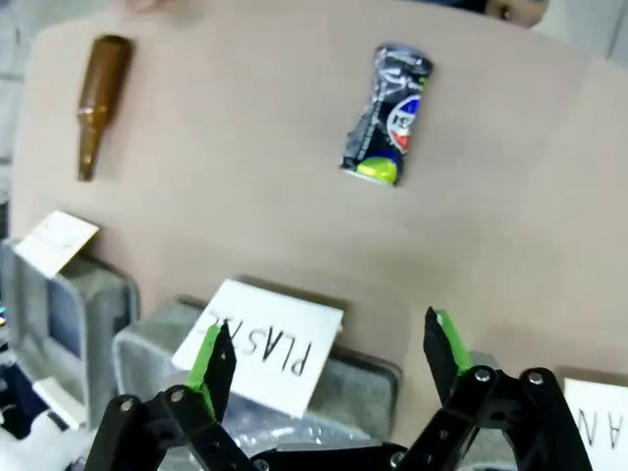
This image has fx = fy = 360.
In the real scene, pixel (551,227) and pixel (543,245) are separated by 1.8 cm, point to point.
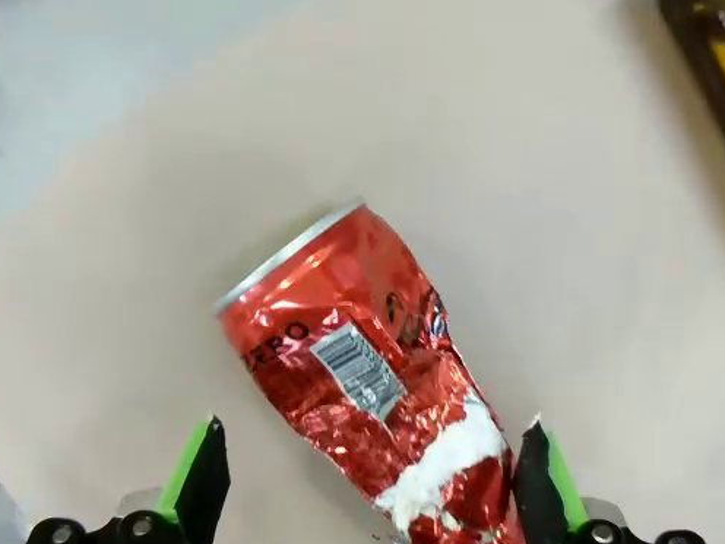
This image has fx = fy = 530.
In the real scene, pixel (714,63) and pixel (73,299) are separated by 23.6 cm, point to point.
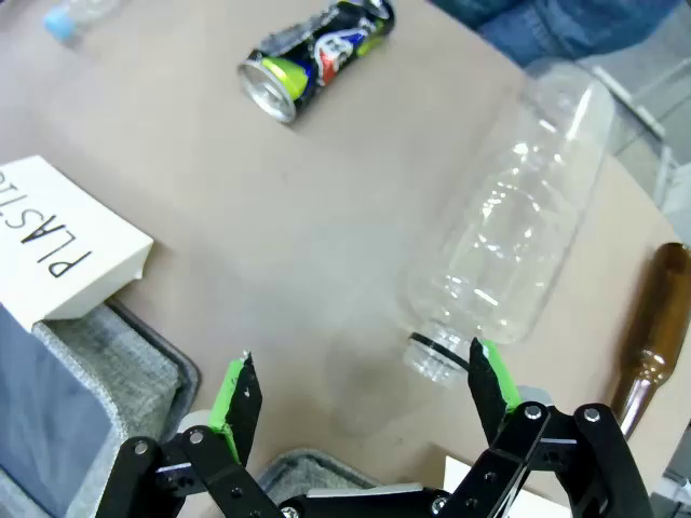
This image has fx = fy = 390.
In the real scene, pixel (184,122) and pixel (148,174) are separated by 4.5 cm, point to point.
